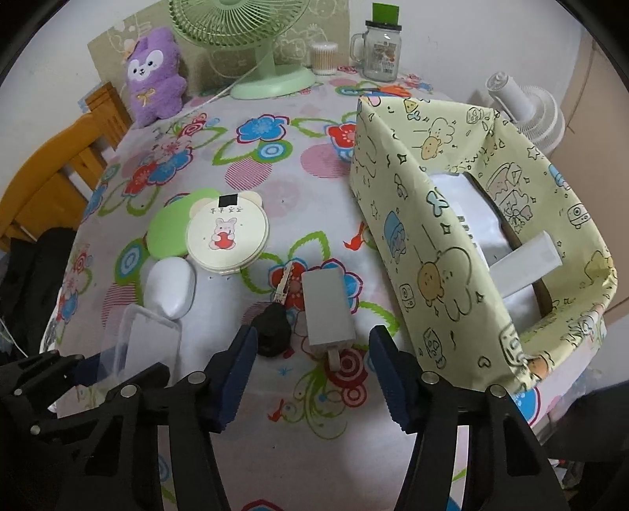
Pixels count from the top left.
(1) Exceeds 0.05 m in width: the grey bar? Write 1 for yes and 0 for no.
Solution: 0
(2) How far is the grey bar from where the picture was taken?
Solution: 0.14 m
